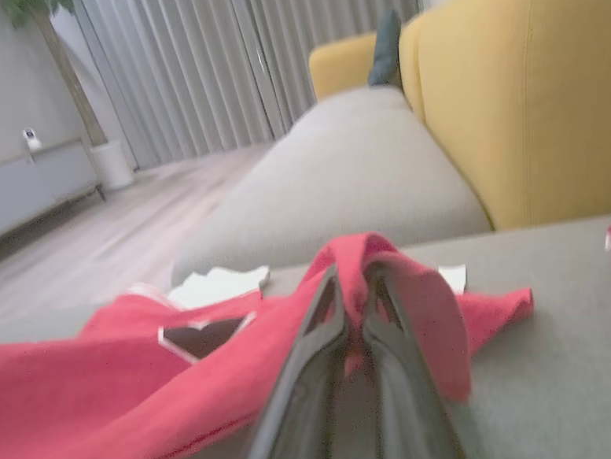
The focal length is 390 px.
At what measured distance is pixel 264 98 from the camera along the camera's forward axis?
3843mm

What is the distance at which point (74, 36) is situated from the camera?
3.732 m

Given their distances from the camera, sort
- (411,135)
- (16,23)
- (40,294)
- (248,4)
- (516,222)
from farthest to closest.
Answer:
(248,4) > (16,23) > (40,294) > (411,135) > (516,222)

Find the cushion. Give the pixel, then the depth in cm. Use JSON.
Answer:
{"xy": [595, 416], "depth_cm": 18.8}

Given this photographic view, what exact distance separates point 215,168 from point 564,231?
10.488ft

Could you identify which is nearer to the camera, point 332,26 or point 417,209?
point 417,209

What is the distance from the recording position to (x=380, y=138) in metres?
1.039

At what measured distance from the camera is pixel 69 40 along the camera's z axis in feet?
12.010

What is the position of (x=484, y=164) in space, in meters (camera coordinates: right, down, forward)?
(0.298, -0.108, 0.621)

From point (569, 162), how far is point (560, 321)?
30.2cm

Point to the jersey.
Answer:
(83, 394)

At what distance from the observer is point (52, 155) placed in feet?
9.244

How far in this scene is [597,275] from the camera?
29.1 centimetres

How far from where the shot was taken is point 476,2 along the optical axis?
60.7cm

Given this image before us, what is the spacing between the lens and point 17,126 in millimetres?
2956

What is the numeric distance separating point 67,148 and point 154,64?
1369 mm

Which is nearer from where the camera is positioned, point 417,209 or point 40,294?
point 417,209

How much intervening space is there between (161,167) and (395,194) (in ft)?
12.949

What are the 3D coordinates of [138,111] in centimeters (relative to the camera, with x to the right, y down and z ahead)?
(-164.6, -117.3, 410.6)
